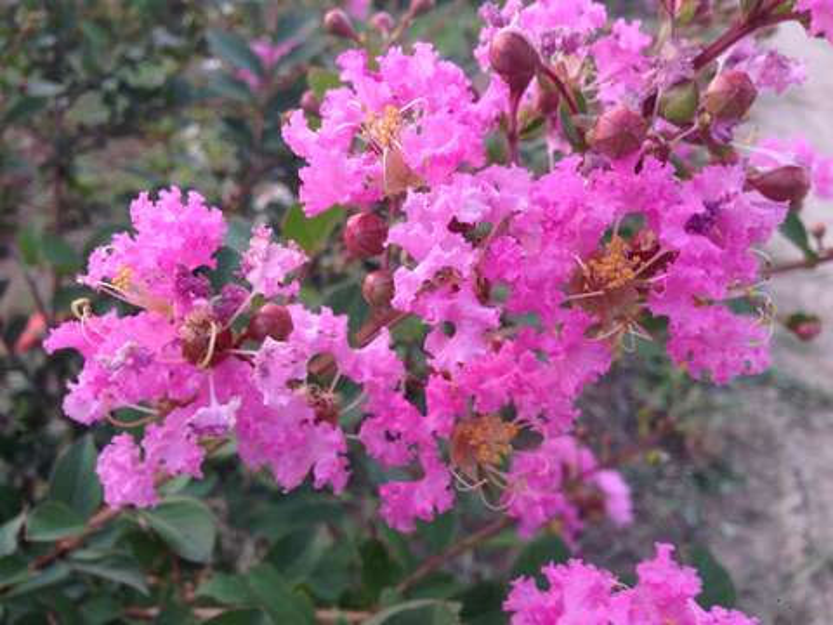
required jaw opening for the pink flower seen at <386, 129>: 3.5 cm
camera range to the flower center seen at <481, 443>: 29.6 cm
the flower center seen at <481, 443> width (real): 1.4 cm
